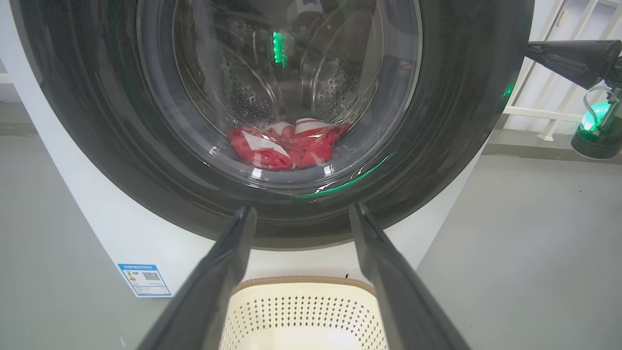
The washing machine door near (462, 122) and the spot at pixel (113, 248): which is further from the camera? spot at pixel (113, 248)
Length of the straight line joining the washing machine door near (462, 122) and the spot at pixel (104, 217), in centimeters? Digits only. 49
If I'm looking through this camera, how far away is the spot at pixel (64, 277), in centimeters? Digits only. 49
